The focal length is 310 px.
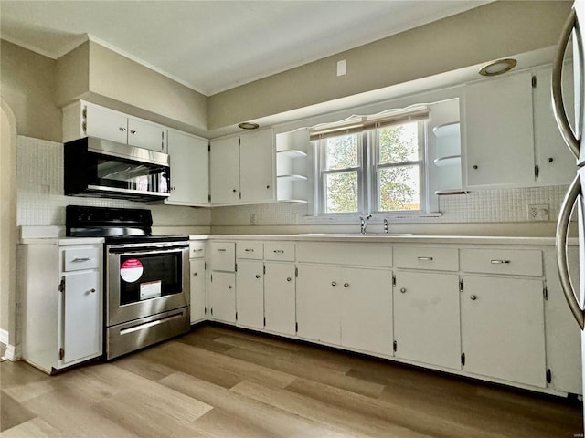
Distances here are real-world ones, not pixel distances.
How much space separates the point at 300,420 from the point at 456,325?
121cm

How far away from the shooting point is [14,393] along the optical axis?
77.9 inches

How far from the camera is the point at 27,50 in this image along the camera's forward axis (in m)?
2.67

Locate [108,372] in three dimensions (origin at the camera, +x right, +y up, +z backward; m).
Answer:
(-1.34, -1.12, -2.25)

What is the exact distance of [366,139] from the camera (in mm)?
3188

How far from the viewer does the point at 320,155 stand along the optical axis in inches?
137

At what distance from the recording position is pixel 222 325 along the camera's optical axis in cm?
335

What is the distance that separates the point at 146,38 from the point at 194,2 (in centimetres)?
65

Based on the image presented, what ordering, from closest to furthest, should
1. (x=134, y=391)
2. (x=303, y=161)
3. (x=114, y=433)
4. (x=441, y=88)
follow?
(x=114, y=433)
(x=134, y=391)
(x=441, y=88)
(x=303, y=161)

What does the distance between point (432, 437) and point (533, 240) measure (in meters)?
1.29

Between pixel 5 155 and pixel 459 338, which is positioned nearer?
pixel 459 338

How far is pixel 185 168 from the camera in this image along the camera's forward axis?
3566mm

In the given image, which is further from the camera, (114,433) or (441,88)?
(441,88)

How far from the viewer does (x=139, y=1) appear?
2168mm

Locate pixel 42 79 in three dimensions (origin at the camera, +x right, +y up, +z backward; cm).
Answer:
(-221, 123, -274)

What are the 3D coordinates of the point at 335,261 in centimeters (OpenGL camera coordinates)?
(36, -36, -260)

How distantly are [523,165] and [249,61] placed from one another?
2436mm

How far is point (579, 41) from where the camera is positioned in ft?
3.27

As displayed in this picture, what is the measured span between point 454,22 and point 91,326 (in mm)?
3522

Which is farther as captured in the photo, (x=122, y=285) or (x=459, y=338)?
(x=122, y=285)

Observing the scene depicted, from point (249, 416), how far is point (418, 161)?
2486 millimetres

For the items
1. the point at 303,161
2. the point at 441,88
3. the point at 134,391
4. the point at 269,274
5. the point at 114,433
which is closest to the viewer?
the point at 114,433

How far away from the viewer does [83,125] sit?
2.68 metres
